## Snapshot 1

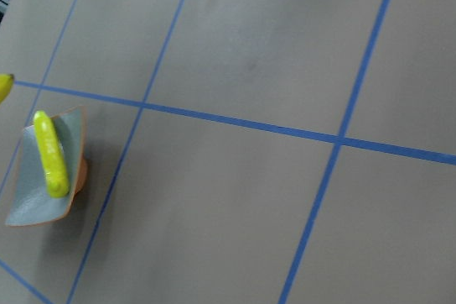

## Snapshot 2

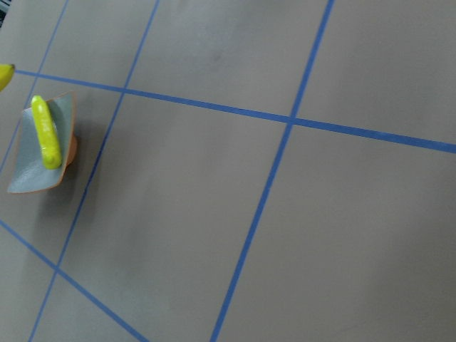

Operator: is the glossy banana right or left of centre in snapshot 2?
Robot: left
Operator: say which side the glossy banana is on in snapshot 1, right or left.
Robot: left
